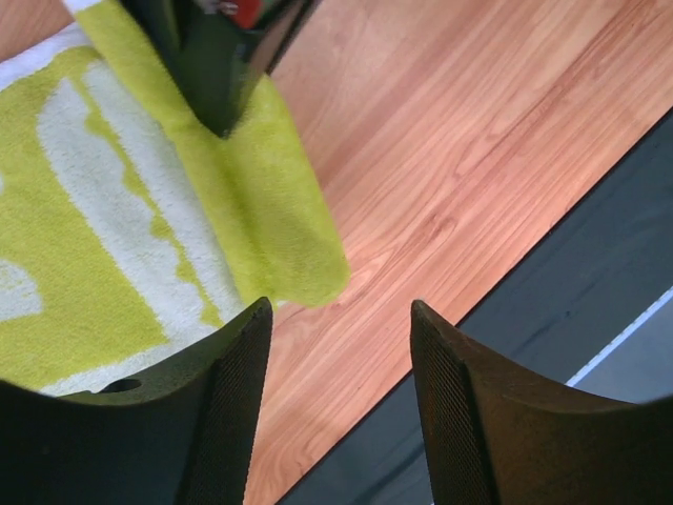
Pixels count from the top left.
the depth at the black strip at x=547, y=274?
9.9 in.
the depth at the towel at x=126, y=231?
6.6 in.
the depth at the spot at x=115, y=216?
6.4 in.
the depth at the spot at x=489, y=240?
9.0 in.
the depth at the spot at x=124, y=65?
5.3 in.
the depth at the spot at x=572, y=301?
10.5 in.
